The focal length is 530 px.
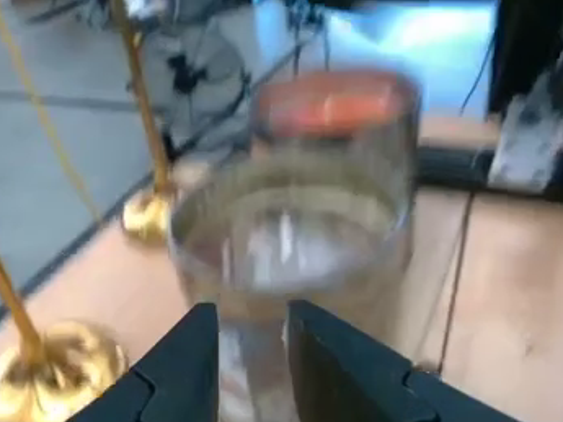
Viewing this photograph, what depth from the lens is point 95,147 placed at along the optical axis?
2.665m

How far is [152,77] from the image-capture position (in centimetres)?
253.9

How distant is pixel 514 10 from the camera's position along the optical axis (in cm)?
77.6

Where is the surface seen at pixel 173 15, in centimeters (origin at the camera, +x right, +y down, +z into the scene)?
(-90.7, -164.0, 437.9)

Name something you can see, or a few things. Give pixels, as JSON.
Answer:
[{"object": "metal cylinder", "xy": [292, 295]}]

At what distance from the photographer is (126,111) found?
9.912 feet

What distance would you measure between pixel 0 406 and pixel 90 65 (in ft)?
13.098

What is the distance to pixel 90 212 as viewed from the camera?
2.155m

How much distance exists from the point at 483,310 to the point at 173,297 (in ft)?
0.917

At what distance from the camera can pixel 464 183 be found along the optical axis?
57.9cm

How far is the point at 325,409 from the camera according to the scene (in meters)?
0.083

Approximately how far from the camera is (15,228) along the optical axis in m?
2.116

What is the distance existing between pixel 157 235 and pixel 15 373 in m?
0.114

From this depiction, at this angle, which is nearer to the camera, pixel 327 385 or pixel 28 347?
pixel 327 385

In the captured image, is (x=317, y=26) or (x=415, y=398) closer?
(x=415, y=398)

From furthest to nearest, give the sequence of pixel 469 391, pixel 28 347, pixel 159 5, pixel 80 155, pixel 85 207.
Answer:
pixel 159 5 > pixel 80 155 > pixel 85 207 > pixel 469 391 > pixel 28 347

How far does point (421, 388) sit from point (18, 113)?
3.620m

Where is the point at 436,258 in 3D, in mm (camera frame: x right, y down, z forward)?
(136, 43, 498)
